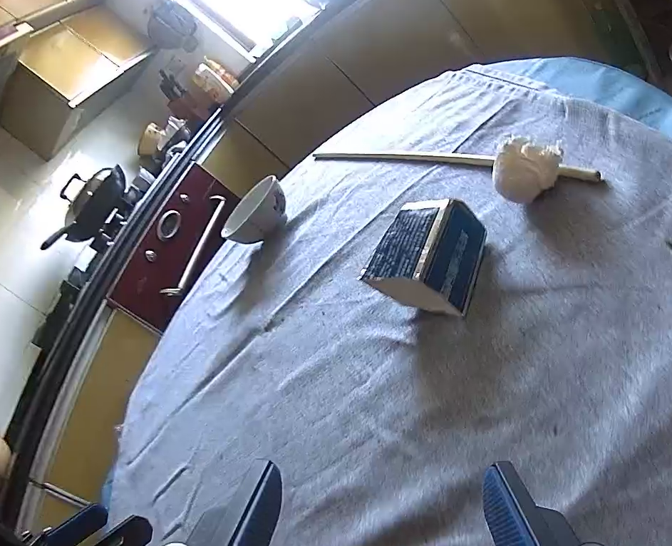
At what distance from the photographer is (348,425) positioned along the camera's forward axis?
0.290 meters

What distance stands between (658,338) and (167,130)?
2010 millimetres

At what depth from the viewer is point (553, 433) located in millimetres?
181

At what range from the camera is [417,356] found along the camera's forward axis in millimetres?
284

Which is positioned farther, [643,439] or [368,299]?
[368,299]

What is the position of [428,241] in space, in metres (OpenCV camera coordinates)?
(0.060, -0.022, 0.283)

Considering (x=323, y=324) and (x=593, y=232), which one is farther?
(x=323, y=324)

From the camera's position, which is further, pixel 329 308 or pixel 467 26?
pixel 467 26

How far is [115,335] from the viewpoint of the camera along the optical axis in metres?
0.858

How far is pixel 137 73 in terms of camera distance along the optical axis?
1935 millimetres

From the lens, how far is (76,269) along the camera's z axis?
1118mm

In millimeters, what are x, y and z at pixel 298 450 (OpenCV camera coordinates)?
(-30, 133, 312)

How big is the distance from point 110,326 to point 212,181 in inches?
24.75

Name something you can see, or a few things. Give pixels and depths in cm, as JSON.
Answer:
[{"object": "small carton", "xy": [427, 256], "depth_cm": 27.8}]

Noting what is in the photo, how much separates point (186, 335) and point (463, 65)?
124.5 cm

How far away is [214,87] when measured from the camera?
191.8cm

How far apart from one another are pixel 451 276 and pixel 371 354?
0.284 ft

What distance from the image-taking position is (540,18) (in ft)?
3.846
